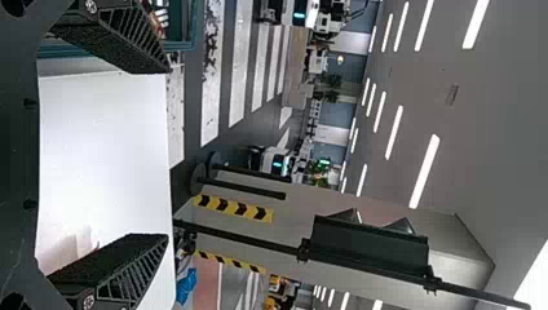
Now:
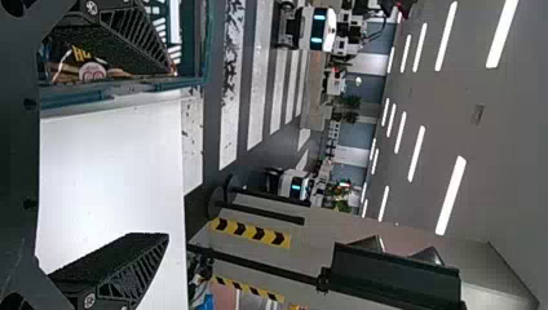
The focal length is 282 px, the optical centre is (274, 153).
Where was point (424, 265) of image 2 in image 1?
[398, 234]
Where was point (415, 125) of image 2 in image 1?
[394, 105]
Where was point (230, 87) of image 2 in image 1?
[211, 62]
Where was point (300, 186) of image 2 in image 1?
[281, 163]
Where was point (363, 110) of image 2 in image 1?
[344, 89]
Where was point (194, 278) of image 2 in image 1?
[178, 252]
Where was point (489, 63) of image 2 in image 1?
[465, 44]
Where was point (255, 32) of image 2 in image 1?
[236, 5]
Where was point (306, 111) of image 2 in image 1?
[288, 89]
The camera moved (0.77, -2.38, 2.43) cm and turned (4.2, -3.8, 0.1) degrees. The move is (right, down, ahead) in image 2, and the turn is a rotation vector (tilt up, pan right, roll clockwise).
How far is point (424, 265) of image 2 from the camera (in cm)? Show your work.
Match in image 1: (398, 234)
Lens distortion: small
With the camera's turn undone = (398, 234) rotated by (-4.2, 3.8, -0.1) degrees = (425, 260)
Disparity in y = 260 - 265 = -5 px, too small to triangulate
Estimated depth ≈ 162.3 cm
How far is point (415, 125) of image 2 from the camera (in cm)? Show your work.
Match in image 1: (394, 105)
Lens distortion: small
With the camera's turn undone = (394, 105) rotated by (-4.2, 3.8, -0.1) degrees = (415, 125)
Disparity in x = 415 - 415 = 0 px, too small to triangulate
Estimated depth ≈ 663.2 cm
